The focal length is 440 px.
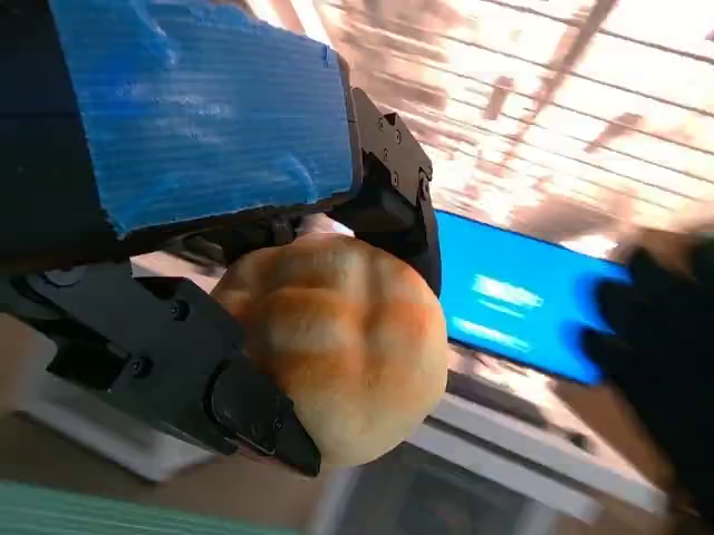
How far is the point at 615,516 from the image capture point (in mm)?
2652

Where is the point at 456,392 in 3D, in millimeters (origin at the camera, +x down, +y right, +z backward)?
(337, 278, -1199)

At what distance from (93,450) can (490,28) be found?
351.0 centimetres

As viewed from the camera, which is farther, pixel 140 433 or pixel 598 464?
pixel 140 433

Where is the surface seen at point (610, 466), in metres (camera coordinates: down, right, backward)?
(0.459, 0.597, -1.013)

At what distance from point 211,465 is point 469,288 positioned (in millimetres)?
1163

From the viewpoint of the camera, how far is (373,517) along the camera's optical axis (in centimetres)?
128.8

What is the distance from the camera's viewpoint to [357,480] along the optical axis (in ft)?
4.254

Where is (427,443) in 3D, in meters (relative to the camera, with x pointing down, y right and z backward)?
(0.441, 0.184, -1.114)

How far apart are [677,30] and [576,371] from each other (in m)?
2.646

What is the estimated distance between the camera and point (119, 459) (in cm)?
145.6

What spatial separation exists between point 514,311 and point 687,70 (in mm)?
2758

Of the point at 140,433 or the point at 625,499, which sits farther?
the point at 140,433

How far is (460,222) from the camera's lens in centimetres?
125.8

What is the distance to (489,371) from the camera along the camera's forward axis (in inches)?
54.73

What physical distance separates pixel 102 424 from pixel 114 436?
0.063 metres

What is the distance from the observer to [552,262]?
47.17 inches

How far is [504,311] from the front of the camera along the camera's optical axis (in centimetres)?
122.0

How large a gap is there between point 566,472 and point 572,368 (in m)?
0.281

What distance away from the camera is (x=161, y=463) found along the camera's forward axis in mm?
1446
